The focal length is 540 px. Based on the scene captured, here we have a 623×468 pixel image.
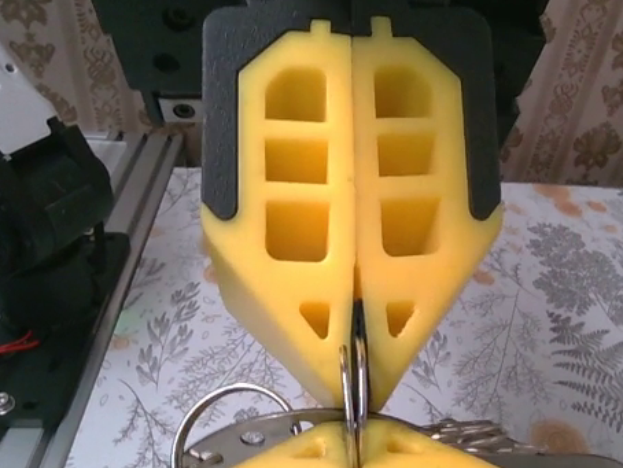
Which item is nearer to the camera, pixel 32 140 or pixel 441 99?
pixel 441 99

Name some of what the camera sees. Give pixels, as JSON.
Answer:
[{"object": "keyring", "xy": [353, 376]}]

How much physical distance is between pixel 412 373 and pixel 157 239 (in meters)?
0.269

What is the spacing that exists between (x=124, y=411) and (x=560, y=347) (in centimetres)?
33.6

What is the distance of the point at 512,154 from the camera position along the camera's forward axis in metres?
0.712

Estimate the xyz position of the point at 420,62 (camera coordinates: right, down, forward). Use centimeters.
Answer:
(2.1, -3.3, 10.2)

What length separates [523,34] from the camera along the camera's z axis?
0.423 feet

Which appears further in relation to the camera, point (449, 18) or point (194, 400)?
point (194, 400)

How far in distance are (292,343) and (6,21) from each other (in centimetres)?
65.9

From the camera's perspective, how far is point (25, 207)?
324 millimetres

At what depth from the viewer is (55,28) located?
0.608 meters

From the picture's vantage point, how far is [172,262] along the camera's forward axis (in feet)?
1.604

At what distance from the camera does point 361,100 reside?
10.0cm

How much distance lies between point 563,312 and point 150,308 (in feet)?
1.163

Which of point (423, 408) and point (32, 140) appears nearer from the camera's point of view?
point (32, 140)

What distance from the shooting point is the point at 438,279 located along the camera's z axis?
0.093 m

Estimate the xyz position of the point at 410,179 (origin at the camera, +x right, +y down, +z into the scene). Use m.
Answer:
(0.018, -0.010, 0.097)

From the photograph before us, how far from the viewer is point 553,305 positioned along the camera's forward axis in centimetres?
46.7
